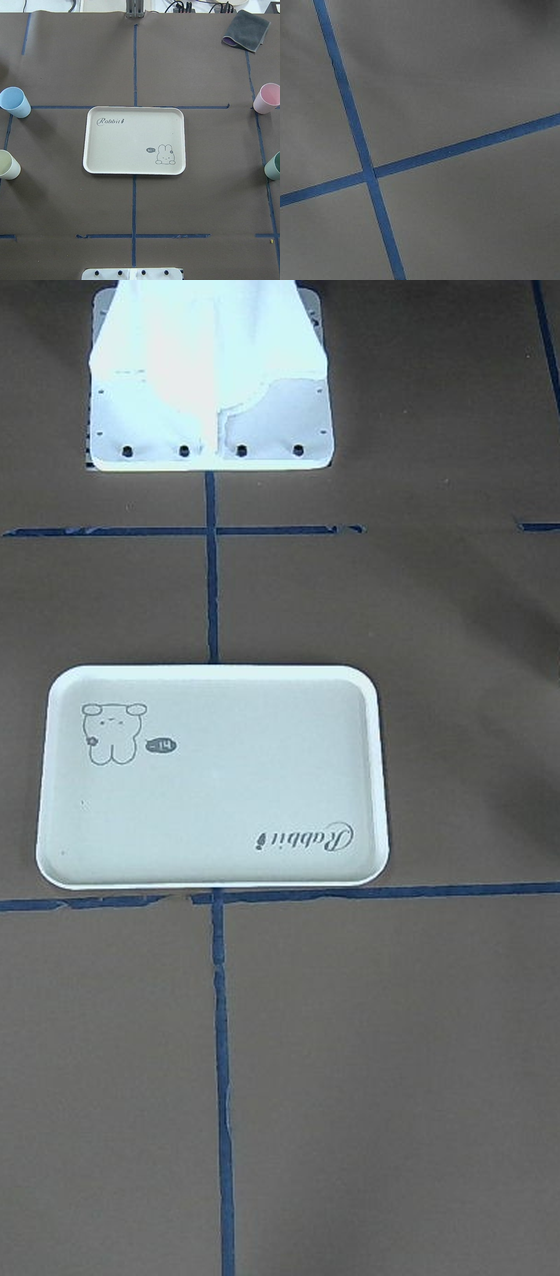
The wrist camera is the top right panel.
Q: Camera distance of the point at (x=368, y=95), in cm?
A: 41 cm.
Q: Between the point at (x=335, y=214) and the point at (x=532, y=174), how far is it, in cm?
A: 17 cm.
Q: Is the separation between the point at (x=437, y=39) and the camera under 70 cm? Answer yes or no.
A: Yes.
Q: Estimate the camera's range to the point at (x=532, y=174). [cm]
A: 41 cm.
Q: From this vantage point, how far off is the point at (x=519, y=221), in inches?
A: 16 in.
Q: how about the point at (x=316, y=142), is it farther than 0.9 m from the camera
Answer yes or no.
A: No.
